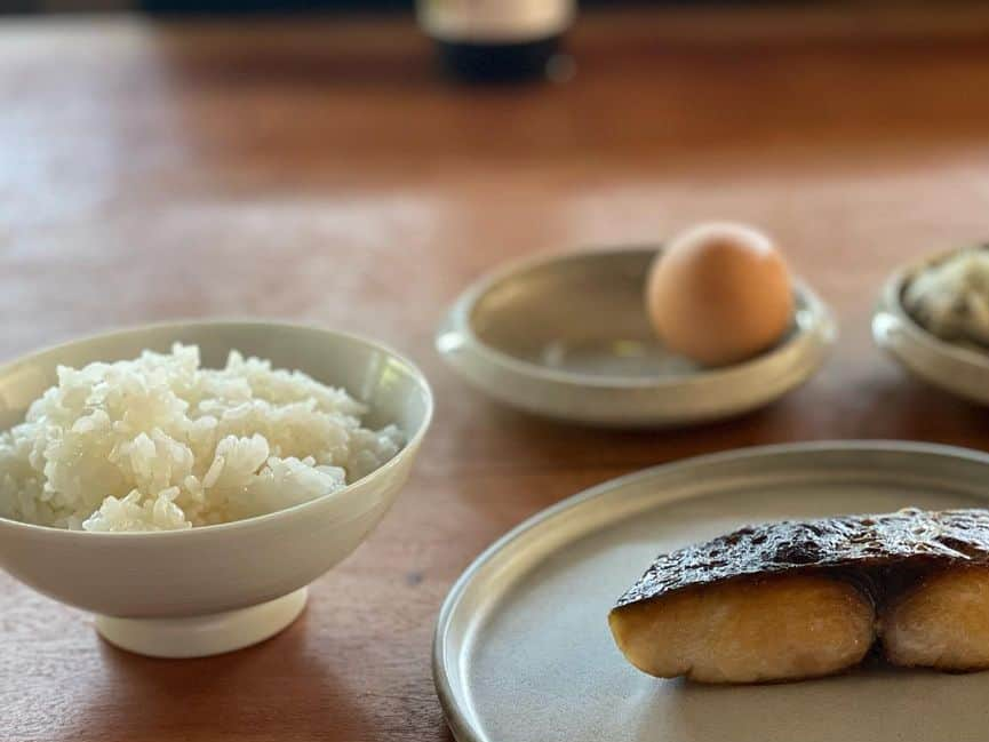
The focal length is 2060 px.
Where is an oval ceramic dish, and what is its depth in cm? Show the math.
Position in the image: (612, 349)
Endpoints: (441, 326), (812, 371)
Span in pixels = √((812 - 441)² + (371 - 326)²) = 374 px
Actual span ≈ 12.3 cm
Distance from the camera = focal length × actual span / span in pixels = 2060 × 12.3 / 374 = 67.7 cm
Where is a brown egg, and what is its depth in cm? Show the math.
Position in the image: (719, 293)
Endpoints: (647, 309), (789, 278)
Span in pixels = √((789 - 647)² + (309 - 278)²) = 145 px
Actual span ≈ 4.6 cm
Distance from the camera = focal length × actual span / span in pixels = 2060 × 4.6 / 145 = 65.4 cm
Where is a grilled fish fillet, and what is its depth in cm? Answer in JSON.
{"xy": [864, 595], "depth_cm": 50.4}
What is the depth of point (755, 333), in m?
0.65
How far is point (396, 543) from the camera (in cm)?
58.3
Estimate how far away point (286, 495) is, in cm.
51.0
